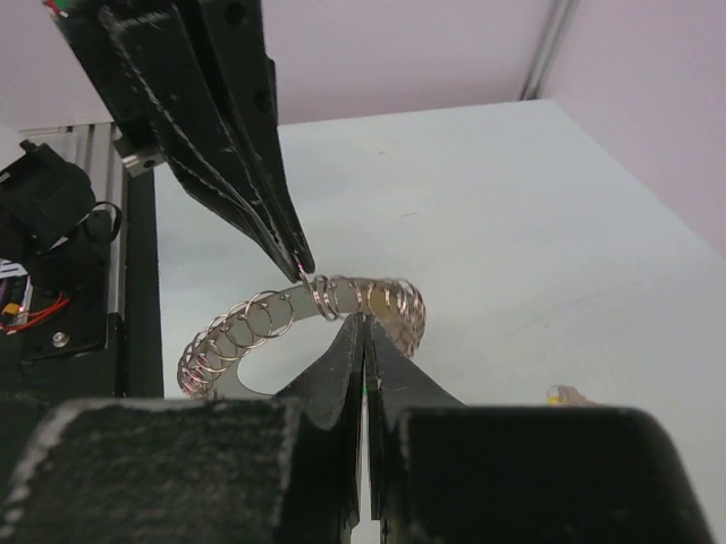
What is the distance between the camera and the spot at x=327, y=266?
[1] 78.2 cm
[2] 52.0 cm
[2]
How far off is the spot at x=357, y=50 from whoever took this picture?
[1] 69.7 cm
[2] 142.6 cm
[1]
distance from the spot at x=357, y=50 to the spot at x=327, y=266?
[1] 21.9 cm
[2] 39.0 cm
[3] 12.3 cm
[2]
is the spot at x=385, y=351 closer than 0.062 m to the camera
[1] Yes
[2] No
[2]
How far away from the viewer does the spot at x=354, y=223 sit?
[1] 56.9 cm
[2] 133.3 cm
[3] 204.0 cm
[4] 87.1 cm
[1]
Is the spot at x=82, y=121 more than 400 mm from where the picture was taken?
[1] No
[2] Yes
[2]
